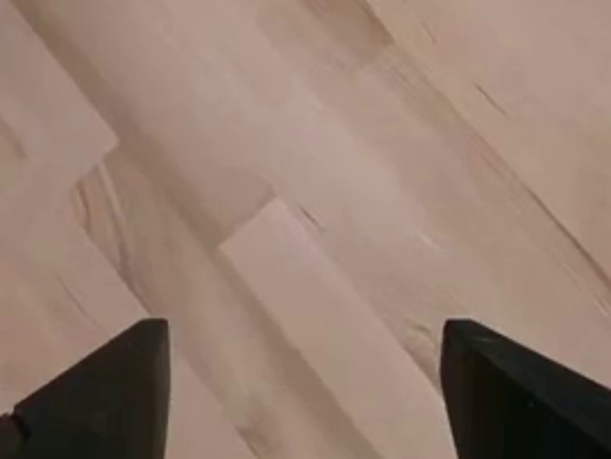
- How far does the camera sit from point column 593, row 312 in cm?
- 34.5 centimeters
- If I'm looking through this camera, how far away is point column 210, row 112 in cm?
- 38.0 centimeters
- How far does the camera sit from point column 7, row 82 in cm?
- 40.2 centimeters
